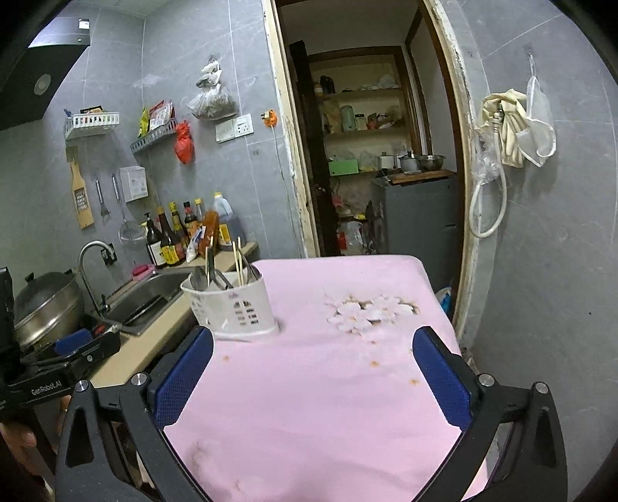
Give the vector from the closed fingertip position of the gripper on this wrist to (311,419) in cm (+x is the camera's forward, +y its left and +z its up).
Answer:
(13.6, 0.0, -17.6)

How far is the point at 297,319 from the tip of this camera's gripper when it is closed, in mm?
377

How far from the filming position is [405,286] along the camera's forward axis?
0.53 meters

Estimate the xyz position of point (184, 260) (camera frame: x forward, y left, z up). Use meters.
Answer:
(0.951, 0.564, -0.001)

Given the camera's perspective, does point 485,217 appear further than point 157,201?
No

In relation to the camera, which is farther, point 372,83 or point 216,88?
point 372,83

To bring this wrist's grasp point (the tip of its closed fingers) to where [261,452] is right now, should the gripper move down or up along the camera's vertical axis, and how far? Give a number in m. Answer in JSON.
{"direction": "down", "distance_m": 0.205}

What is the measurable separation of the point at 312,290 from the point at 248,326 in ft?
0.67

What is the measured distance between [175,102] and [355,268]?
3.582 feet

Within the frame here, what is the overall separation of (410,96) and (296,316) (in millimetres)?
2039

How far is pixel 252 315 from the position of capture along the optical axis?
423 mm

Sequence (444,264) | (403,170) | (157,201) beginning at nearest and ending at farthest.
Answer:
(157,201), (444,264), (403,170)

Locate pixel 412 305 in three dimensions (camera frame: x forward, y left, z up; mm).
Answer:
(462, -214, -94)

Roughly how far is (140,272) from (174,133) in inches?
25.64

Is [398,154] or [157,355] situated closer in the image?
[157,355]

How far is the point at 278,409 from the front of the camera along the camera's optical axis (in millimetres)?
288

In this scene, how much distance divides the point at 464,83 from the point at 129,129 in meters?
1.50

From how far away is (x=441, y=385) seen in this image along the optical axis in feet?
0.24

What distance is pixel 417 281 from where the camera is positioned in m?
0.53

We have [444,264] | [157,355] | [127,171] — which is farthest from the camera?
[444,264]

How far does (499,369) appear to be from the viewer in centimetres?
70.1

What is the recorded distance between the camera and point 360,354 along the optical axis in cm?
36.5

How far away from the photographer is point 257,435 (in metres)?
0.25

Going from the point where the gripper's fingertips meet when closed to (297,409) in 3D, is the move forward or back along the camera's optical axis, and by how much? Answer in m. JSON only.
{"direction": "forward", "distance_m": 0.156}

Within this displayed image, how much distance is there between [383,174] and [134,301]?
6.311ft

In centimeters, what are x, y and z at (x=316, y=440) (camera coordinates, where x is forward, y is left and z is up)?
(23.3, -0.8, -22.4)

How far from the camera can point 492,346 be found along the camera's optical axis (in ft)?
2.64
